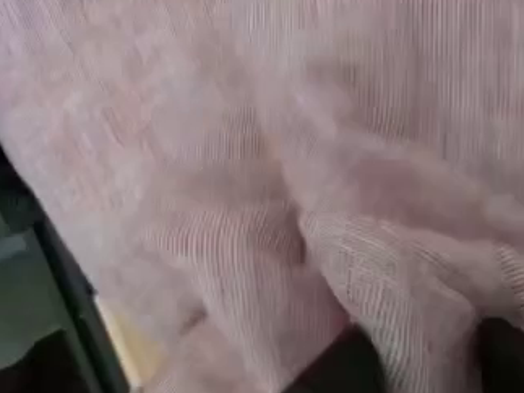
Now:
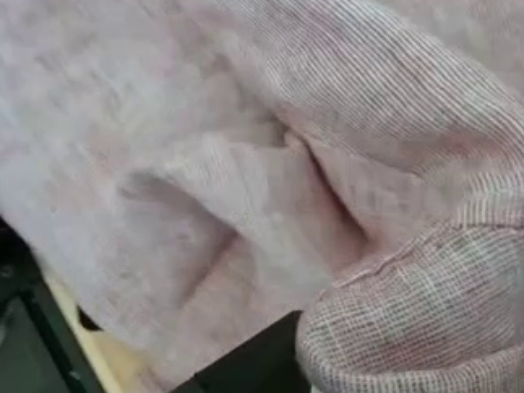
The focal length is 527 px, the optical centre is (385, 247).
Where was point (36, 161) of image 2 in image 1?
[49, 115]
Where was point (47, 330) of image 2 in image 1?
[59, 270]
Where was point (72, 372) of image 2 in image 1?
[80, 315]
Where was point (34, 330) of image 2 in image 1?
[46, 268]
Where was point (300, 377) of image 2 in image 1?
on the gripper
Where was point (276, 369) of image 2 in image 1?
on the gripper
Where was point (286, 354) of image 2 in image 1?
on the gripper
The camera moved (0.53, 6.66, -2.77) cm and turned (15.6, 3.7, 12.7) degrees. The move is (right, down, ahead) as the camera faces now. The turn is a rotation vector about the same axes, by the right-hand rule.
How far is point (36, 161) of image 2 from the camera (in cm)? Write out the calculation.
Same point in image 1: (49, 115)
Lens distortion: small
With the camera's turn undone = (49, 115) rotated by (-15.6, -3.7, -12.7) degrees = (-2, 340)
Parallax in y = 340 - 161 = 179 px
Pixels from centre = 340 - 247 = 93 px
Depth = (focal length * move down - pixels from centre * move ahead) / parallax = (527 * 6.66 - 93 * (-2.77)) / 179 = (3509.82 - (-257.61)) / 179 = 3767.43 / 179 = 21.0 cm
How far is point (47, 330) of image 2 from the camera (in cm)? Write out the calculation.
Same point in image 1: (59, 270)
Lens distortion: small
With the camera's turn undone = (59, 270) rotated by (-15.6, -3.7, -12.7) degrees = (15, 509)
Parallax in y = 509 - 330 = 179 px
Pixels from centre = 509 - 247 = 262 px
Depth = (focal length * move down - pixels from centre * move ahead) / parallax = (527 * 6.66 - 262 * (-2.77)) / 179 = (3509.82 - (-725.74)) / 179 = 4235.56 / 179 = 23.7 cm
